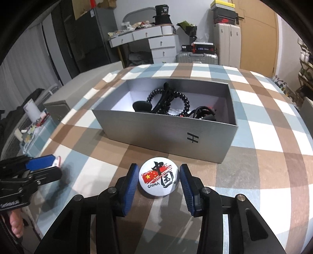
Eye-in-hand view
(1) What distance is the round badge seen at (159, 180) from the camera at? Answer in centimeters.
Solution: The camera is 11.5 centimeters from the round badge seen at (159, 180).
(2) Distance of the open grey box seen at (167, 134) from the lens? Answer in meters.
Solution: Its depth is about 0.130 meters.
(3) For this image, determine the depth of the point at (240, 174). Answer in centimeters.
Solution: Estimated at 11.9 centimeters.
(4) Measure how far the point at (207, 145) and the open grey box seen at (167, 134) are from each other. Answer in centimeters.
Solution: Roughly 4.4 centimeters.
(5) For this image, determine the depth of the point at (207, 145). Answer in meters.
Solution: Somewhere near 0.120 meters.
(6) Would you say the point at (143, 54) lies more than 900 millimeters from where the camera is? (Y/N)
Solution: Y
